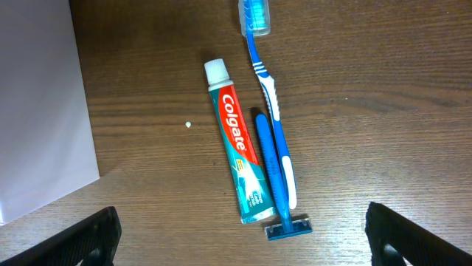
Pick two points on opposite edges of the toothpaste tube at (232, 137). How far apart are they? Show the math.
True size ≈ 14.3 cm
Edges: (207, 62), (260, 219)
Size in the image = sqrt((260 - 207)^2 + (219 - 62)^2) = 166 px
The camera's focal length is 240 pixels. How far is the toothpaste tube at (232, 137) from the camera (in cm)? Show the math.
Depth = focal length * true size / size in the image = 240 * 14.3 / 166 = 20.7 cm
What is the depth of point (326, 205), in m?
0.217
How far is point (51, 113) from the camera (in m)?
0.181
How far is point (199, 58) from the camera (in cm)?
21.2
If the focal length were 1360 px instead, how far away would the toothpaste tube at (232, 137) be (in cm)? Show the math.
Depth = focal length * true size / size in the image = 1360 * 14.3 / 166 = 117.2 cm
